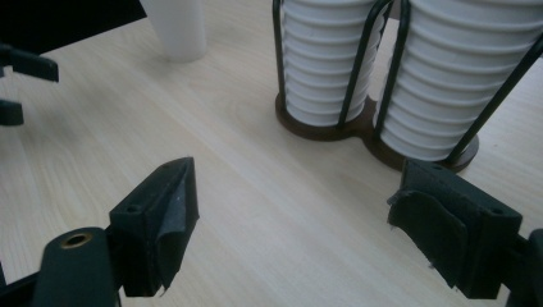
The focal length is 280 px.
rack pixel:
(378,137)
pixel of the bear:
No bear in this image
